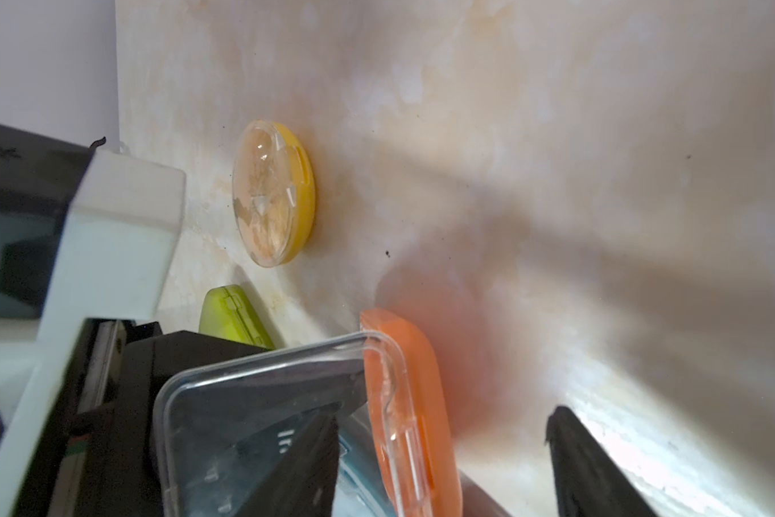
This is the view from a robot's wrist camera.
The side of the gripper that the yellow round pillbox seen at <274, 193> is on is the left.
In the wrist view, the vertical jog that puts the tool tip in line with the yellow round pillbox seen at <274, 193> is 0.7 cm up.
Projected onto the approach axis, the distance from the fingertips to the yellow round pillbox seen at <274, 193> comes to 12.7 cm.
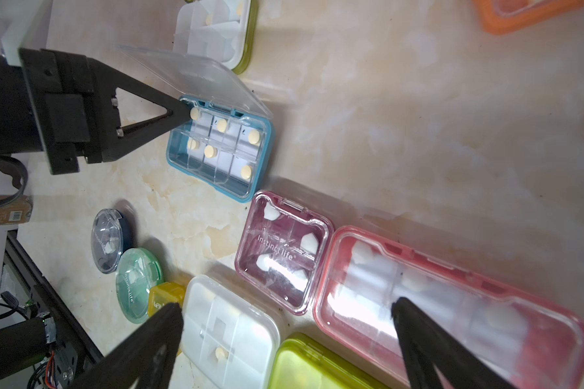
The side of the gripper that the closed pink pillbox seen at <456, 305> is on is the right.
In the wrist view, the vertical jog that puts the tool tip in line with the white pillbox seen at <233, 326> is 8.3 cm down.
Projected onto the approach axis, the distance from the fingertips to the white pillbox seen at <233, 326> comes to 5.1 cm.
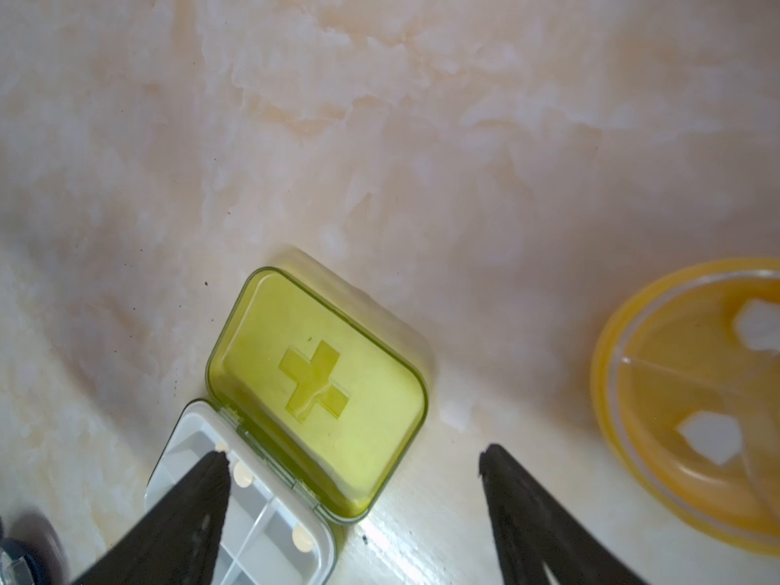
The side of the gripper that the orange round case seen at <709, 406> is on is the right.
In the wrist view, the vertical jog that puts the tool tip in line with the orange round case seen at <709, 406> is 1.1 cm up.
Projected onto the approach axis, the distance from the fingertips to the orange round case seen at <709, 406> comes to 1.4 cm.
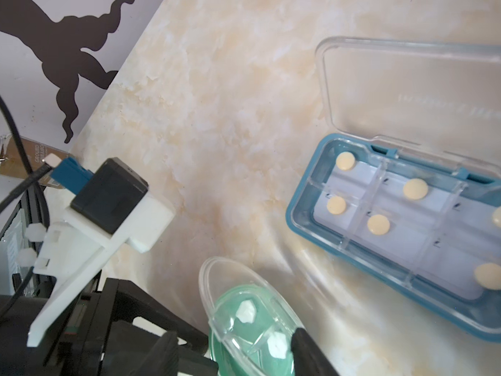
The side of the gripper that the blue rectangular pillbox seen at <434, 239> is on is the right.
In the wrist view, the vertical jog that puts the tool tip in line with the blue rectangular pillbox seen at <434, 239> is 1.7 cm up.
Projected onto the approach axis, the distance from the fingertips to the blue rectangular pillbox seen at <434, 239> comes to 4.7 cm.
